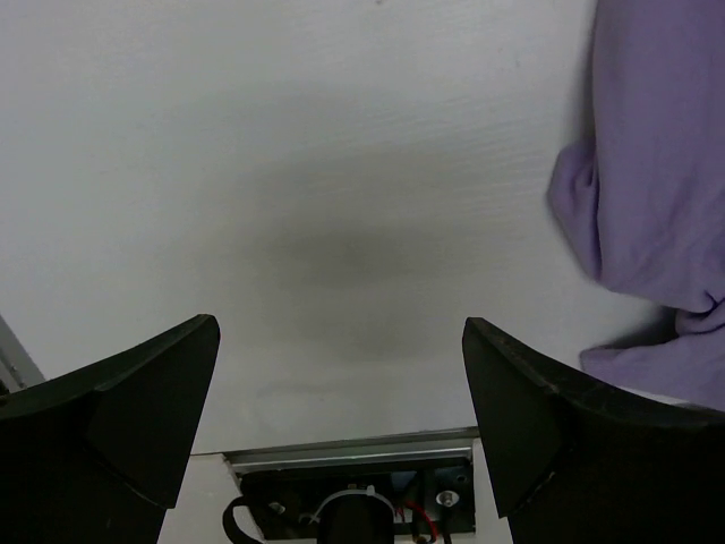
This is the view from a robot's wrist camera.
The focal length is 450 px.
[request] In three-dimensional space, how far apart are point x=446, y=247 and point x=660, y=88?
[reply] Around 130 mm.
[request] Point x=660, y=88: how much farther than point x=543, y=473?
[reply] Around 116 mm.
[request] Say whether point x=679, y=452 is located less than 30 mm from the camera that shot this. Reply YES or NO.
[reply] NO.
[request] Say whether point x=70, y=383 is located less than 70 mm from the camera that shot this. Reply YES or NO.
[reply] NO.
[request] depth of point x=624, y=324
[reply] Around 293 mm.
